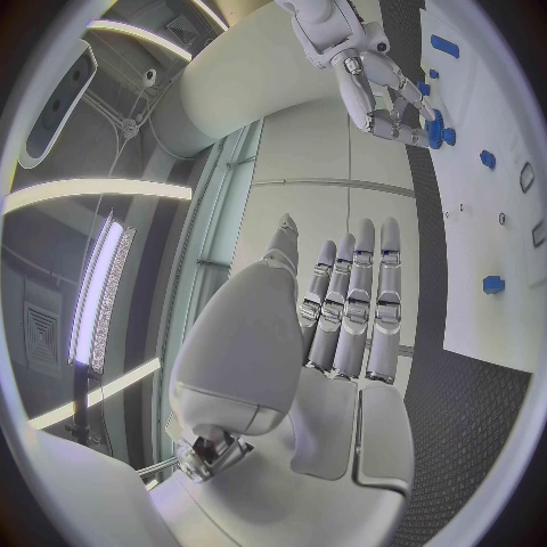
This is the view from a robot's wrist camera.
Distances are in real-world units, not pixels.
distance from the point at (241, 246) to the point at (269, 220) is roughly 0.29 metres
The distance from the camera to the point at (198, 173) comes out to 1.61 metres.
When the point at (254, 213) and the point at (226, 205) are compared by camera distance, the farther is the point at (226, 205).
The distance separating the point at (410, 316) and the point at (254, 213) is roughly 1.26 metres.
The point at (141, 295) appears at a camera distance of 1.42 metres.
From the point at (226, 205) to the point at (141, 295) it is 1.40 metres.
